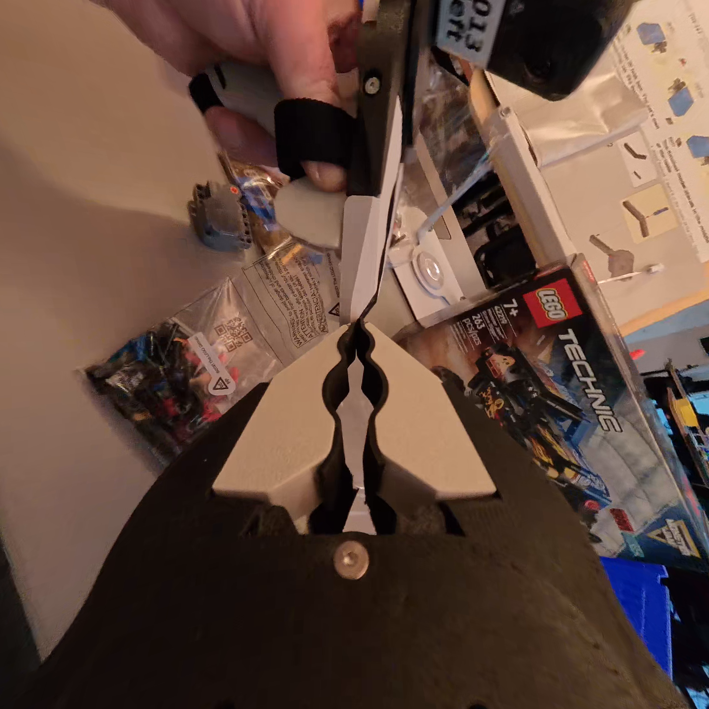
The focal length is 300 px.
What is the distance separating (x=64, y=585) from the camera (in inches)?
5.62

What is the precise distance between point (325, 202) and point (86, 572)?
0.217 meters

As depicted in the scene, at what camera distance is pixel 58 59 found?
21.0 centimetres

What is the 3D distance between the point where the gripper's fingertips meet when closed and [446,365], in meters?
0.174

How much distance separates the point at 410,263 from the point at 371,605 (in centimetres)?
43.7

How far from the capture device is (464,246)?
601mm

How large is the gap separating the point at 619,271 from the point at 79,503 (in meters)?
0.480

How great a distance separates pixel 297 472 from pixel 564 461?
285 mm

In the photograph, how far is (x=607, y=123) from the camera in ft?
1.010

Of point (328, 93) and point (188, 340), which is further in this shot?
point (188, 340)

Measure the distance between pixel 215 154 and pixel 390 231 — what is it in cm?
21.4

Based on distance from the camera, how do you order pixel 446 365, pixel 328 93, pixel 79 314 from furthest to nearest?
1. pixel 446 365
2. pixel 79 314
3. pixel 328 93

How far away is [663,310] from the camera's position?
12.55 inches

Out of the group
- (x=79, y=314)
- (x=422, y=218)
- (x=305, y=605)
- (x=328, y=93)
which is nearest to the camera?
(x=305, y=605)

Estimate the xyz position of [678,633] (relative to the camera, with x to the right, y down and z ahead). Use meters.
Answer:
(2.156, 1.856, 1.982)

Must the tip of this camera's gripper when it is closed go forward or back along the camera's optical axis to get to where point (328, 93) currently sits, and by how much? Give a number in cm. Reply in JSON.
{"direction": "back", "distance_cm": 3.2}

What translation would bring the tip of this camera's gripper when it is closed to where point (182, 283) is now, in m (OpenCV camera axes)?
(-0.128, -0.038, 0.069)

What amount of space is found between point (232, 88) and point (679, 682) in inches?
143.75

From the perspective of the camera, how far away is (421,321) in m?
0.354

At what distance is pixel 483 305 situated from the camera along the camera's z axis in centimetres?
25.7

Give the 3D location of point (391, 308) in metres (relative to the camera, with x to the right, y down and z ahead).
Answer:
(0.048, -0.059, 0.382)

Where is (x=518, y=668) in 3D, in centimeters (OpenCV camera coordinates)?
(2.1, 4.1, 3.9)

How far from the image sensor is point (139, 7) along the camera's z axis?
12.2 cm

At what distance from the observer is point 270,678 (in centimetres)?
3.8

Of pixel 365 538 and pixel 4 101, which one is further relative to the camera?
pixel 4 101

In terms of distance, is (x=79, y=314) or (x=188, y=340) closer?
(x=79, y=314)

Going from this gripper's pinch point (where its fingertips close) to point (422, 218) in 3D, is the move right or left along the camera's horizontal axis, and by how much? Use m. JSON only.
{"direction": "right", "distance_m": 0.114}
